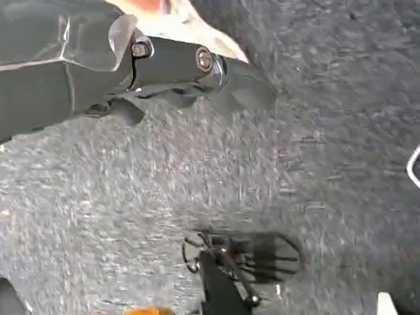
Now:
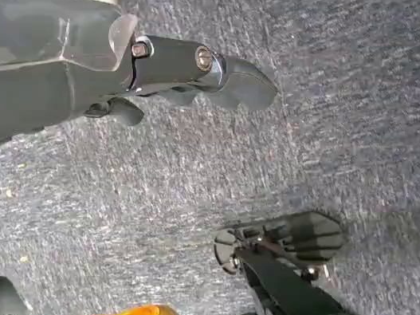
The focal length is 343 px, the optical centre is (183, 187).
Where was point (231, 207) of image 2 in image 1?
[206, 213]
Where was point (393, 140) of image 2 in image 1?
[365, 189]
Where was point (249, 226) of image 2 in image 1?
[218, 235]
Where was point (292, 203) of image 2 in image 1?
[262, 223]
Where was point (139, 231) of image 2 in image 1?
[118, 213]
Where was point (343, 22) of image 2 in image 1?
[348, 68]
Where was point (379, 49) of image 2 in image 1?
[374, 102]
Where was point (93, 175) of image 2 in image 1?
[85, 151]
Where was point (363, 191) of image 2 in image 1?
[327, 228]
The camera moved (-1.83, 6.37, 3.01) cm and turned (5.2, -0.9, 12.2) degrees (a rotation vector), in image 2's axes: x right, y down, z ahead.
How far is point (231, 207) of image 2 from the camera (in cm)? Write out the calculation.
Same point in image 1: (206, 213)
Lens distortion: small
With the camera's turn undone = (206, 213) rotated by (-5.2, 0.9, -12.2) degrees = (220, 238)
Parallax in y = 238 - 207 = 31 px
Pixels from centre = 238 - 187 = 51 px
Depth = (focal length × move down - pixels from centre × move ahead) / parallax = (343 × 6.37 - 51 × 3.01) / 31 = (2184.91 - 153.51) / 31 = 2031.4 / 31 = 65.5 cm
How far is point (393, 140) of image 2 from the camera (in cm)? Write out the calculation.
Same point in image 1: (365, 189)
Lens distortion: small
With the camera's turn undone = (365, 189) rotated by (-5.2, 0.9, -12.2) degrees = (371, 181)
Parallax in y = 181 - 140 = 41 px
Pixels from centre = 181 - 187 = -6 px
Depth = (focal length × move down - pixels from centre × move ahead) / parallax = (343 × 6.37 - (-6) × 3.01) / 41 = (2184.91 - (-18.06)) / 41 = 2202.97 / 41 = 53.7 cm
